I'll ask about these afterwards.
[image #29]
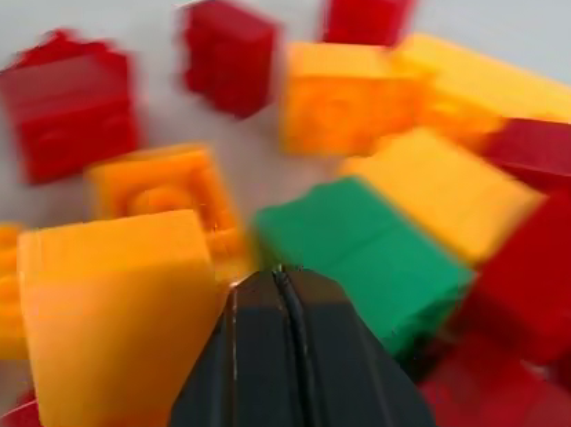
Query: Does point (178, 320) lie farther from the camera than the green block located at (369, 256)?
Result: no
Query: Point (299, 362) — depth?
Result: about 2.6 inches
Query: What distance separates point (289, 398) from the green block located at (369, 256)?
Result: about 2.5 inches
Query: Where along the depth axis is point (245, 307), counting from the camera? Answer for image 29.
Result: about 2.9 inches
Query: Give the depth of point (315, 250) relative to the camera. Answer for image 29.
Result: about 4.7 inches
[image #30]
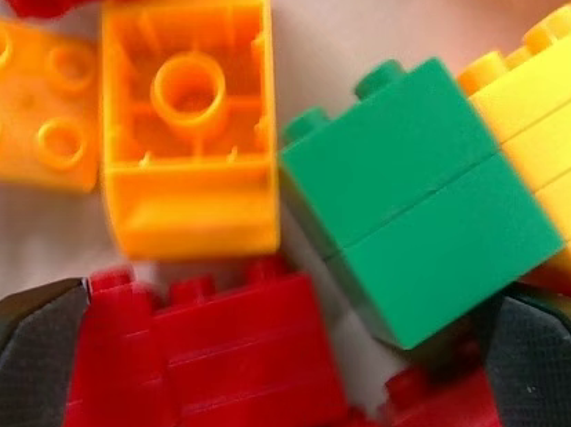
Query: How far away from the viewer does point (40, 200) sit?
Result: about 4.2 inches
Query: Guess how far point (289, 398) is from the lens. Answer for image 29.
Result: about 2.4 inches
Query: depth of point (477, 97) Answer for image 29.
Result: about 6.8 inches
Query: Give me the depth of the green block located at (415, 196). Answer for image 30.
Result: about 3.5 inches
